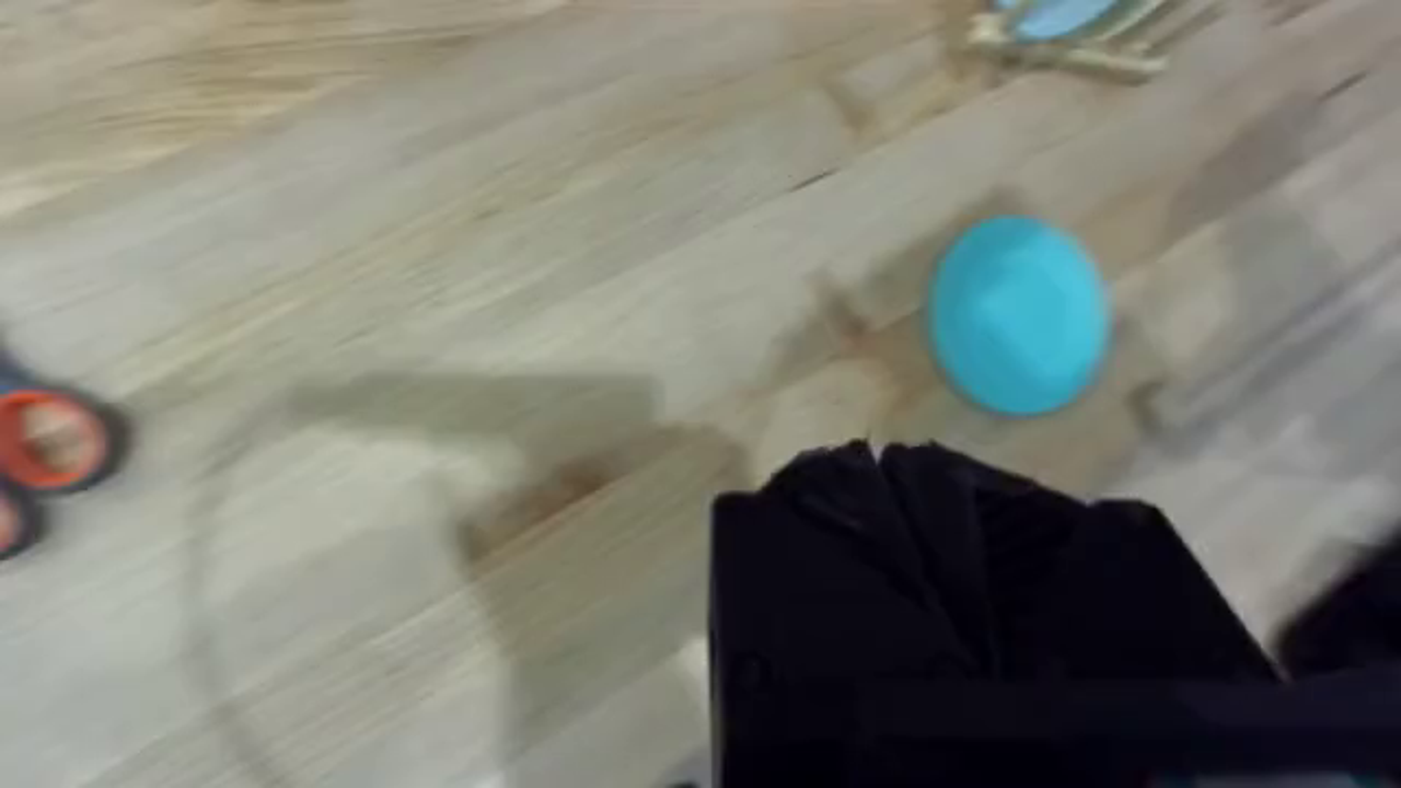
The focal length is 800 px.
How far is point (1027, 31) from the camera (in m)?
0.443
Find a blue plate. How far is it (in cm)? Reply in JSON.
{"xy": [1019, 298], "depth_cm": 46.1}
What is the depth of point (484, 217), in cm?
39.4
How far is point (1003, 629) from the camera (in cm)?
13.8
